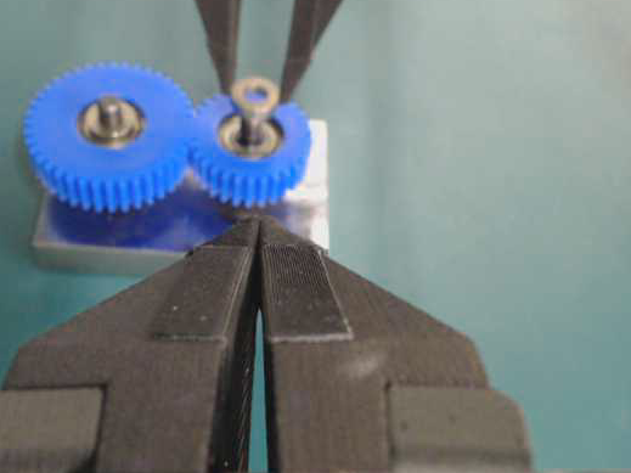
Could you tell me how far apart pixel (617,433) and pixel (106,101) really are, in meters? 0.268 m
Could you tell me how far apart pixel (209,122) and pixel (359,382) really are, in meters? 0.287 m
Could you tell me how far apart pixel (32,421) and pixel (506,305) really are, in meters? 0.327 m
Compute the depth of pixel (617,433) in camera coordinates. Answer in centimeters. 35.1 cm
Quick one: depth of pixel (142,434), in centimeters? 7.7 cm
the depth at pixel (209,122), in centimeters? 35.7 cm
